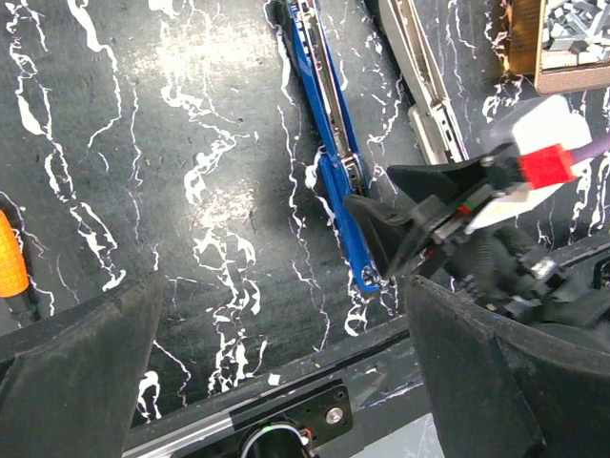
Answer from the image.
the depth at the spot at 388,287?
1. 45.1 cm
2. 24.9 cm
1. 45.1 cm
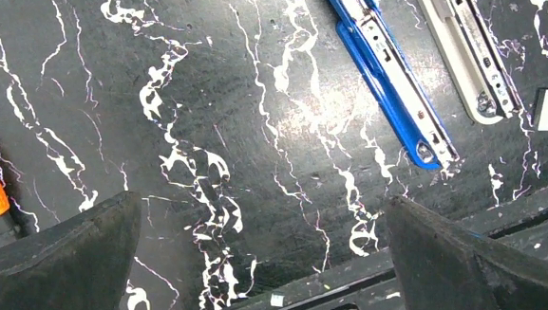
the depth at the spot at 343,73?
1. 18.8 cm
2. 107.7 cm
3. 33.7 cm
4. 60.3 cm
3. 33.7 cm
